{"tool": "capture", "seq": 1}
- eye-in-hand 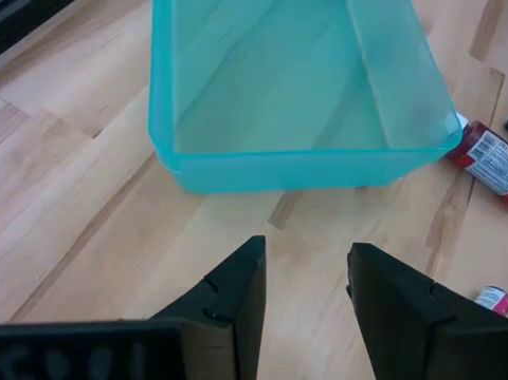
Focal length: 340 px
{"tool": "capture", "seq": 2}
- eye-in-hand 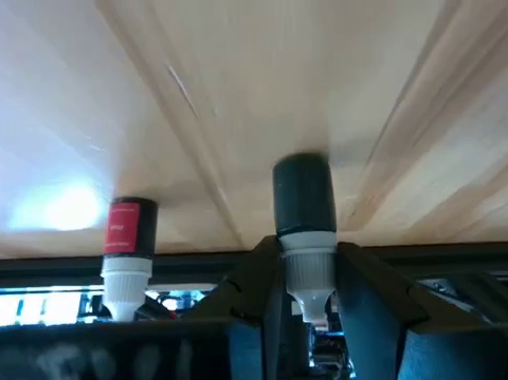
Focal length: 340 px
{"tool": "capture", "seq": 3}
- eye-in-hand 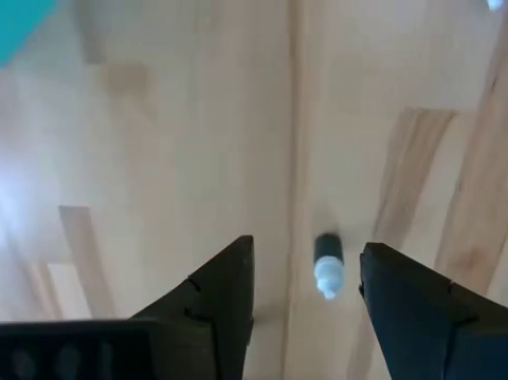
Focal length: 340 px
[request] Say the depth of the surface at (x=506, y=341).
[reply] It's 5 centimetres away.
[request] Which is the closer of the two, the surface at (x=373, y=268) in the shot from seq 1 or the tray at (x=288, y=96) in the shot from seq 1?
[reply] The closer one is the surface at (x=373, y=268) in the shot from seq 1.
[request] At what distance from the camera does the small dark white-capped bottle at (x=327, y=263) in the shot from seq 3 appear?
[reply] Estimated at 20 centimetres.
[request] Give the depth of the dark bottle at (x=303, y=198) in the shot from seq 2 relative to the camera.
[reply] It's about 10 centimetres away.
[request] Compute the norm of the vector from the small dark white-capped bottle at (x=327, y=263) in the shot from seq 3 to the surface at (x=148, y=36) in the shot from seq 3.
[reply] ~16 centimetres
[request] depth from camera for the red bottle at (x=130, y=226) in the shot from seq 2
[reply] The depth is 14 centimetres.
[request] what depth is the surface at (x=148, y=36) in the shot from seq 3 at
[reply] Roughly 19 centimetres from the viewpoint.
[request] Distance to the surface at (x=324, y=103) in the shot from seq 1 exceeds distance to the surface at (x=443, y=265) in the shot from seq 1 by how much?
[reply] 4 centimetres farther.
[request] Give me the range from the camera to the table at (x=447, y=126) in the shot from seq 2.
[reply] About 9 centimetres.
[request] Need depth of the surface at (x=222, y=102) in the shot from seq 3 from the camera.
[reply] Maybe 20 centimetres.
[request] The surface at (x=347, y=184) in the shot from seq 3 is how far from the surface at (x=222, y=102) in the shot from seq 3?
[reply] Roughly 9 centimetres.
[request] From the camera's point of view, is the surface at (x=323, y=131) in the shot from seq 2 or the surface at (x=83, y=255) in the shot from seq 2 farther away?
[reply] It's the surface at (x=83, y=255) in the shot from seq 2.
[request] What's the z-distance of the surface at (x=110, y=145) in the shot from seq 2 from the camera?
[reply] 10 centimetres or so.
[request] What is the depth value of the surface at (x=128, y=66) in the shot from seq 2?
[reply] Close to 7 centimetres.
